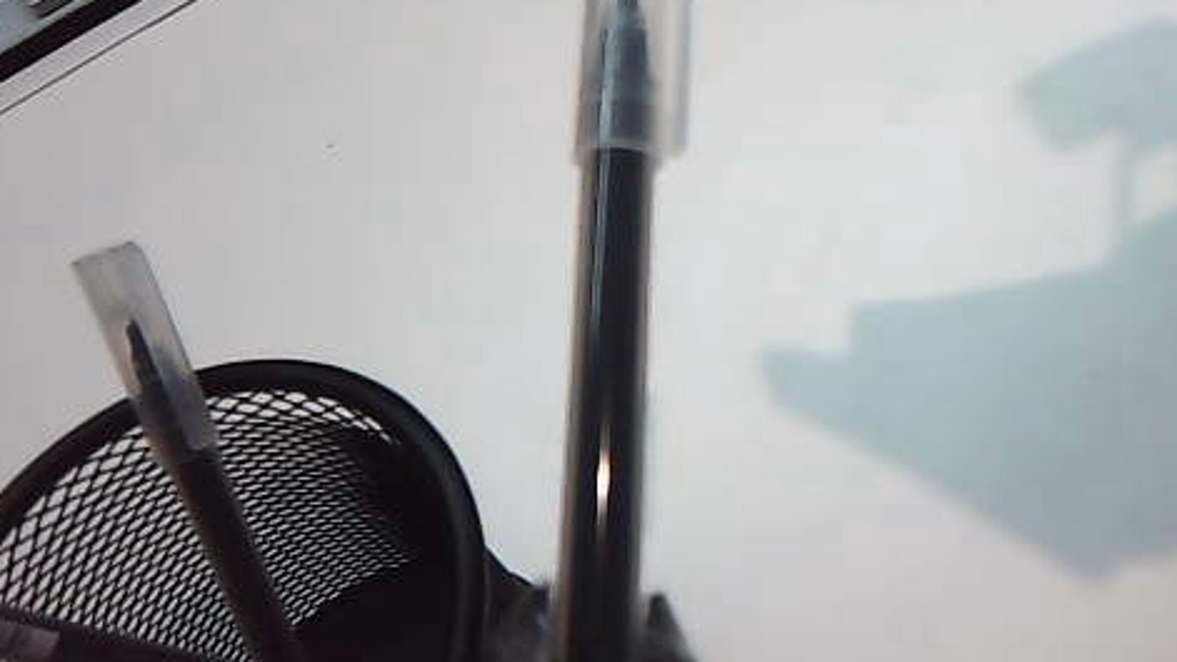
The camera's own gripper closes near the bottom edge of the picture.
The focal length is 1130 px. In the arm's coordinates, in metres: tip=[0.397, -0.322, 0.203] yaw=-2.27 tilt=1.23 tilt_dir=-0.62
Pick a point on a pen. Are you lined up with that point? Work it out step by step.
Pen: pixel (613, 335)
Spot straight below the gripper: (601, 653)
Error right in the picture: about 0.001 m
Error up in the picture: about 0.028 m
Picture right, in the arm's axes = (cos(yaw), sin(yaw)) = (cos(-2.27), sin(-2.27)) = (-0.644, -0.765)
Picture up, in the arm's axes = (-sin(yaw), cos(yaw)) = (0.765, -0.644)
Move = error right * picture right + error up * picture up = 0.001 * (-0.644, -0.765) + 0.028 * (0.765, -0.644) = (0.021, -0.019) m
New position = tip + move = (0.397, -0.322) + (0.021, -0.019) = (0.418, -0.341) m
Length of the move = sqrt(0.021^2 + (-0.019)^2) = 0.028 m
Lined up (within 0.02 m)? 0.028 >= 0.02, so no
